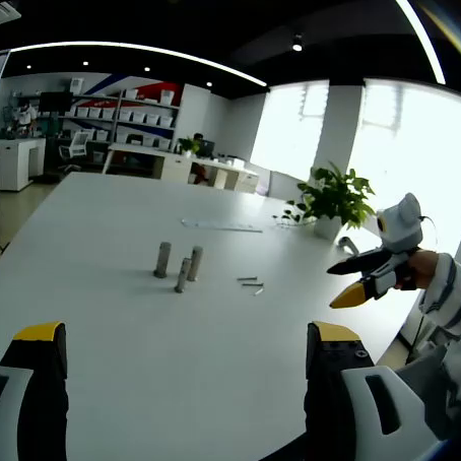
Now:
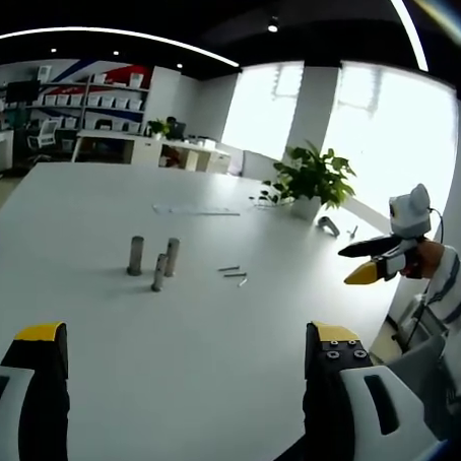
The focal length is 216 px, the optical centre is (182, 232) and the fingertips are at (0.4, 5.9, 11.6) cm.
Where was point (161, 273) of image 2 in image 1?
[184, 276]
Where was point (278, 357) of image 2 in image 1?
[285, 361]
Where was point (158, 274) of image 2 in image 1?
[182, 277]
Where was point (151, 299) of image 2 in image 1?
[173, 300]
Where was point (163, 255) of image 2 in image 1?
[188, 259]
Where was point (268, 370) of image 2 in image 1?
[274, 371]
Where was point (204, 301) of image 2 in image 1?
[221, 305]
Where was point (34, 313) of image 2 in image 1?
[57, 306]
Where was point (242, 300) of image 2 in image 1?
[257, 308]
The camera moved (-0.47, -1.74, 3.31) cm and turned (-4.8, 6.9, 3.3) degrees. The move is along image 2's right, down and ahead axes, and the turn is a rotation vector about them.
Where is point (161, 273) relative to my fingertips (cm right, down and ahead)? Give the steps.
Match in image 1: (184, 276)
Lens distortion: small
Corrected for the turn = (184, 276) rotated by (4.8, -6.9, -3.3) degrees = (160, 258)
Shift in y = 258 - 273 = -15 px
Pixels from centre = 258 - 232 = 26 px
Depth = (focal length · move down - pixels from centre · move ahead) / shift = (216 · (-1.74) - 26 · 3.31) / (-15) = (-375.84 - 86.06) / (-15) = -461.9 / (-15) = 30.8 cm
Right of the camera = (x - centre x) · depth / focal length = (161 - 182) · 30.8 / 216 = -3.0 cm
Down from the camera = (y - centre y) · depth / focal length = (273 - 232) · 30.8 / 216 = 5.8 cm
From the fingertips = (right, down, depth) - fingertips = (-3.0, 5.8, 30.8) - (0.4, 5.9, 11.6) = (-3.4, -0.1, 19.2) cm
Between the fingers? no
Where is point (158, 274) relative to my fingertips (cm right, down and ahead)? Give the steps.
Match in image 1: (182, 277)
Lens distortion: small
Corrected for the turn = (182, 277) rotated by (4.8, -6.9, -3.3) degrees = (158, 259)
Shift in y = 259 - 274 = -15 px
Pixels from centre = 259 - 232 = 27 px
Depth = (focal length · move down - pixels from centre · move ahead) / shift = (216 · (-1.74) - 27 · 3.31) / (-15) = (-375.84 - 89.37) / (-15) = -465.21 / (-15) = 31.0 cm
Right of the camera ≈ -3.5 cm
Down from the camera ≈ 6.2 cm
From the fingertips = (right, down, depth) - fingertips = (-3.5, 6.2, 31.0) - (0.4, 5.9, 11.6) = (-3.9, 0.3, 19.4) cm
Between the fingers? no
